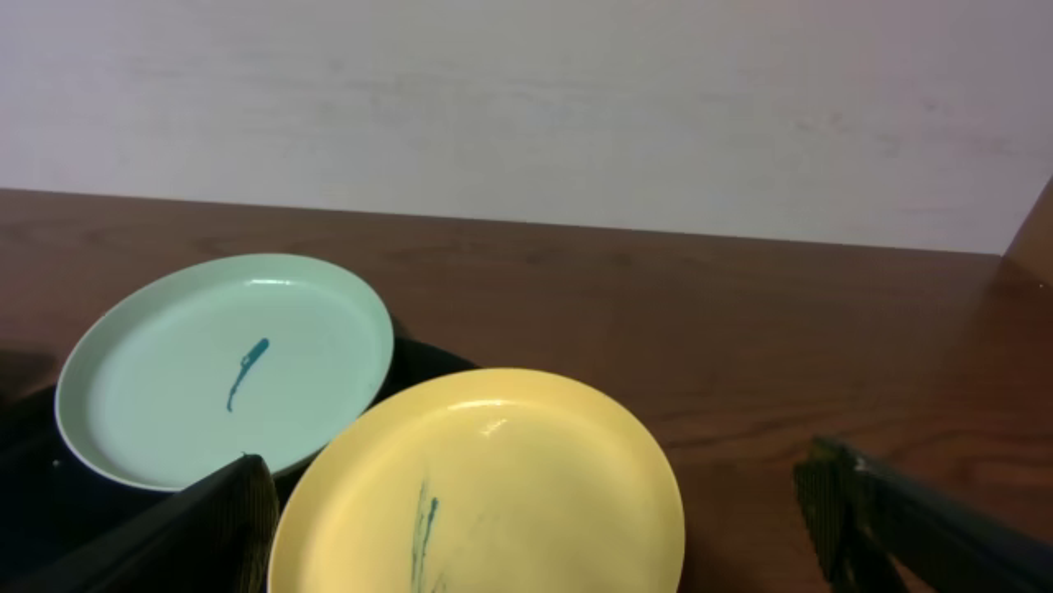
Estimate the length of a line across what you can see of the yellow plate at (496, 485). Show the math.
Actual size ≈ 17.8 cm
Opposite edges: (301, 480), (675, 480)
Size in pixels = 675 − 301 = 374 px
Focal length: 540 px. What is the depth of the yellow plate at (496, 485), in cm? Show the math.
Distance from the camera = focal length × actual size ÷ size in pixels = 540 × 17.8 ÷ 374 = 25.7 cm
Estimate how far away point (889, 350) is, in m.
0.434
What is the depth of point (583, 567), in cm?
23.3
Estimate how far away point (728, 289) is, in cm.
50.5
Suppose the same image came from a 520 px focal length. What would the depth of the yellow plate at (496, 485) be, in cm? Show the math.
Distance from the camera = focal length × actual size ÷ size in pixels = 520 × 17.8 ÷ 374 = 24.7 cm
